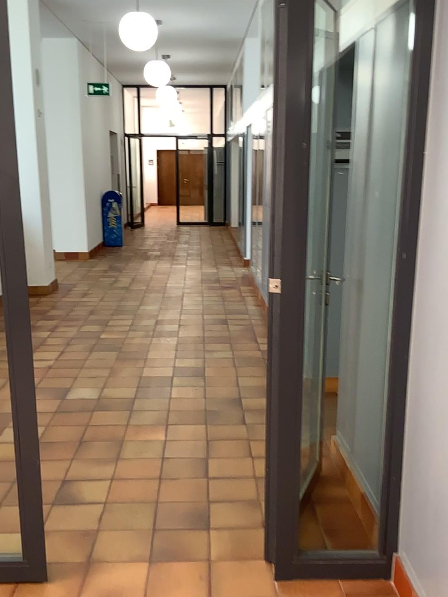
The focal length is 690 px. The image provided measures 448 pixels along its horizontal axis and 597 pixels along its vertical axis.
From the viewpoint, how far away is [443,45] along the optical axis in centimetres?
217

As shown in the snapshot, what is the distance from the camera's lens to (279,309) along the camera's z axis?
2571mm

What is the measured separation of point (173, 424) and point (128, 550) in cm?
143

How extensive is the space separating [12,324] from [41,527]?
2.70ft

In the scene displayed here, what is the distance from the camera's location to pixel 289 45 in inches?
91.5

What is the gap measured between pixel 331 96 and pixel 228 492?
2626mm

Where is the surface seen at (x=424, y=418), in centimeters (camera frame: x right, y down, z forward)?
(68, 41, 231)

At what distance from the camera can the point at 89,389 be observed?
488 centimetres

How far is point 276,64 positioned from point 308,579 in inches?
75.0

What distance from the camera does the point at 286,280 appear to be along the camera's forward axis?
2.54 meters

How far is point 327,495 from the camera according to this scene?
3.11m

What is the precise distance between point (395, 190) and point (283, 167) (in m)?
0.62

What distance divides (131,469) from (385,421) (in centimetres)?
149

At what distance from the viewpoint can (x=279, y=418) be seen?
2623mm

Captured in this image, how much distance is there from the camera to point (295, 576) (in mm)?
2622

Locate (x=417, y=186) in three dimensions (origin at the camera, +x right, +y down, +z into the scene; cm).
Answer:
(65, -38, 235)

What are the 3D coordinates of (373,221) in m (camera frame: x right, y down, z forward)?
(0.63, -0.32, 2.95)

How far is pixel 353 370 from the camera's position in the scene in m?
3.27
